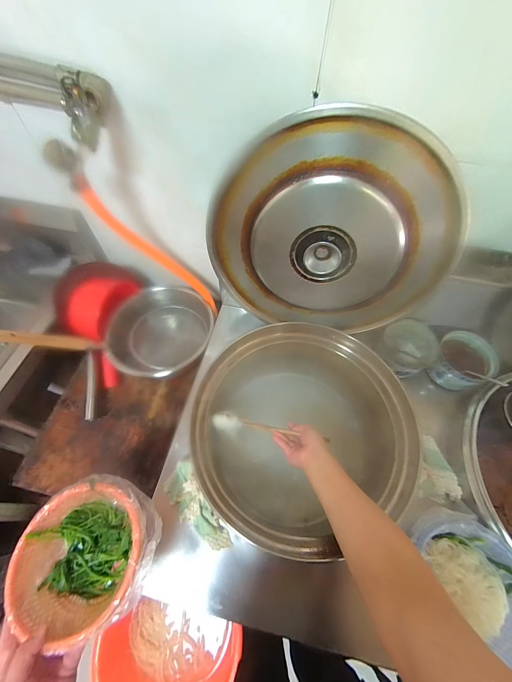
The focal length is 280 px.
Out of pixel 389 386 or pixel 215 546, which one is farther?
pixel 389 386

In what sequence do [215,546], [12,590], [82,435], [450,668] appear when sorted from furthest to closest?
1. [82,435]
2. [215,546]
3. [12,590]
4. [450,668]

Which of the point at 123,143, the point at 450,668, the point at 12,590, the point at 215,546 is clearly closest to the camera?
the point at 450,668

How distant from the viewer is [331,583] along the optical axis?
0.51 m

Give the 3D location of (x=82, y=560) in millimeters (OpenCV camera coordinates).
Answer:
(-273, 346, 440)

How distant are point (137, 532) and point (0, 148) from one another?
1.18 meters

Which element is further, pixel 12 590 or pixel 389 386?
pixel 389 386

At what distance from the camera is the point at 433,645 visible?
0.26 m

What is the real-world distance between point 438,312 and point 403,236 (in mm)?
333

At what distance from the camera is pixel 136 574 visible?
38.0cm

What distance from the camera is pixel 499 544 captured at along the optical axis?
459 mm

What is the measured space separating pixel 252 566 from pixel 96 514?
0.957 feet

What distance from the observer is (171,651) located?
892 millimetres

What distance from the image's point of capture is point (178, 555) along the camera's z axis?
100.6 centimetres

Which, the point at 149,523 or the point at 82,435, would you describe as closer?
the point at 149,523

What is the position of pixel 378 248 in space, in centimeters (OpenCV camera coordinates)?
(22.6, -17.1, 51.3)

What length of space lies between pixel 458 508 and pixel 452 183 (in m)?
0.57

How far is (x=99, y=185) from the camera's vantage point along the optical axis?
2.288ft

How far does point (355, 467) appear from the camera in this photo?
0.73 m

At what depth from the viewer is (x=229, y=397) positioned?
81.4 centimetres

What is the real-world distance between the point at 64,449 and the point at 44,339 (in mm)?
296

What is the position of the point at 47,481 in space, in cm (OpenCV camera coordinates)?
(-51.1, 34.3, 68.2)

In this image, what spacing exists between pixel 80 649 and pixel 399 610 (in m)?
0.40
